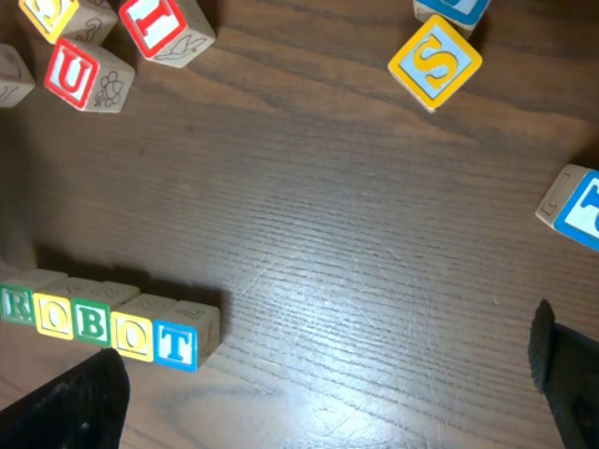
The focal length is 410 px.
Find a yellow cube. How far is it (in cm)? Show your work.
Position in the image: (437, 61)
Endpoints: (411, 39), (458, 87)
Apparent size = √((458 − 411)² + (87 − 39)²) = 67 px
Actual size ≈ 2.9 cm
Depth = focal length × actual size / apparent size = 410 × 2.9 / 67 = 17.7 cm
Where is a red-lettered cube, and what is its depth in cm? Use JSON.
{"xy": [90, 76], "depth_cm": 21.5}
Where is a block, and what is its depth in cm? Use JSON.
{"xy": [594, 207], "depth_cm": 17.1}
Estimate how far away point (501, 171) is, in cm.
20.4
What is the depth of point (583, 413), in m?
0.081
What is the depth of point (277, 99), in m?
0.224
